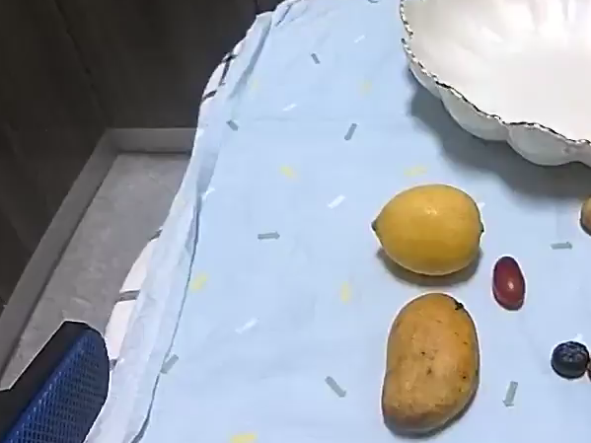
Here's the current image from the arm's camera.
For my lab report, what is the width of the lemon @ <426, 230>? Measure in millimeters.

62 mm.

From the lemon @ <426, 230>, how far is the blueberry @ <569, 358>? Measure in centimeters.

10.7 cm.

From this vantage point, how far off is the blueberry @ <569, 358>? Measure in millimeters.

297 mm.

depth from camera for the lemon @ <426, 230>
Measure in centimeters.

33.7 cm.

